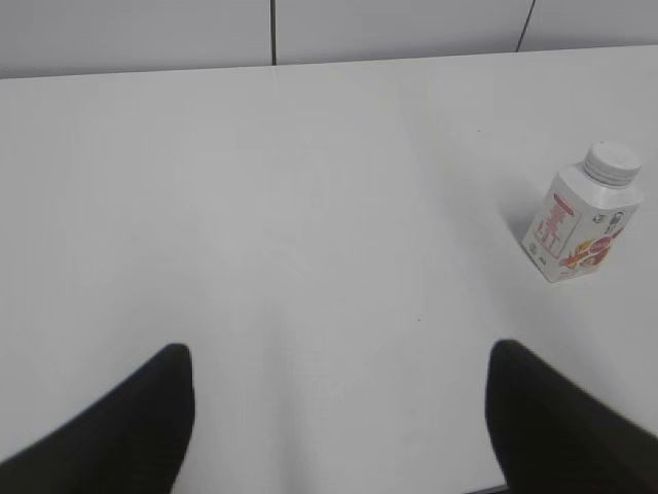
[INFO] range to the bottle at (576, 232) from gripper tips: 0.348 m.
